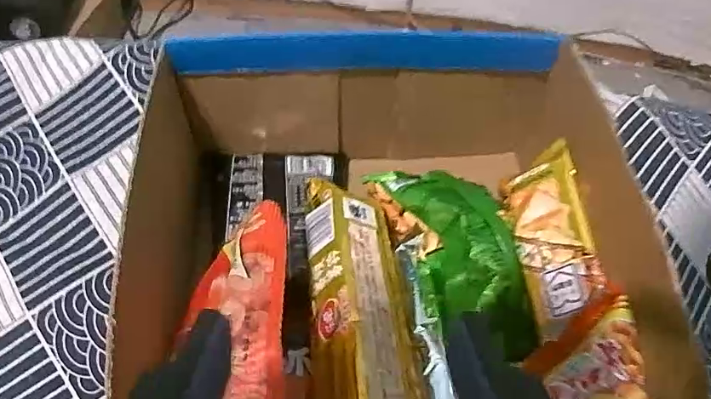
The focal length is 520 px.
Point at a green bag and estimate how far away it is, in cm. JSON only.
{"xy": [460, 243], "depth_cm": 26.4}
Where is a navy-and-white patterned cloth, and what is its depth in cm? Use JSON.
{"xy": [0, 252], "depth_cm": 30.5}
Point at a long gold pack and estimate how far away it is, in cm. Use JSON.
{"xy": [366, 379], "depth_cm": 19.1}
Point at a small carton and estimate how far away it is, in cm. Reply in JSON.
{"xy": [100, 12], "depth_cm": 82.7}
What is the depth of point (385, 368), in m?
0.198
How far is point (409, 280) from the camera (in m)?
0.261
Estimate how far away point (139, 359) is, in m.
0.190
